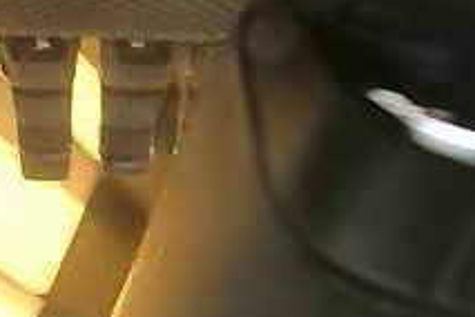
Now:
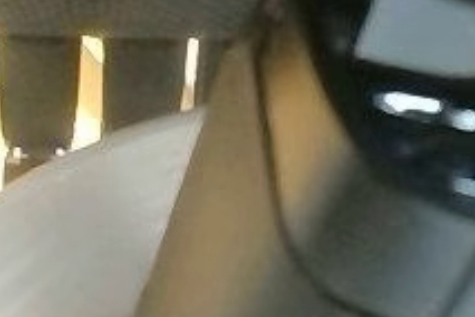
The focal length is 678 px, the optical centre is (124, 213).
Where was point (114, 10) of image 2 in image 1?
on the gripper
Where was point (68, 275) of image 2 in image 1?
out of view
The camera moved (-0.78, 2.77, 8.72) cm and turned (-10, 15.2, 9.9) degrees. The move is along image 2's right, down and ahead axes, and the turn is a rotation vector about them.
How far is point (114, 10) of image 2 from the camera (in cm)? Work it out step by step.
Same point in image 1: it moves with the camera, so can't triangulate
Estimated depth: about 7.7 cm
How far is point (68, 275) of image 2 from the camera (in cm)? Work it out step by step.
Same point in image 1: out of view, so can't triangulate
Estimated depth: about 10.6 cm
